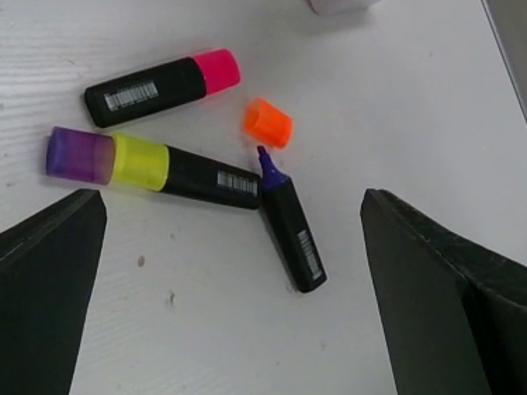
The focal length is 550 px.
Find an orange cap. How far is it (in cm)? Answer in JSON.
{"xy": [266, 124], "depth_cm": 36.8}
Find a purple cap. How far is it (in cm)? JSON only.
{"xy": [82, 156], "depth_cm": 27.4}
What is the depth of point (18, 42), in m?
0.28
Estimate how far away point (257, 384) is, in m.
0.32
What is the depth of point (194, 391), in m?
0.29
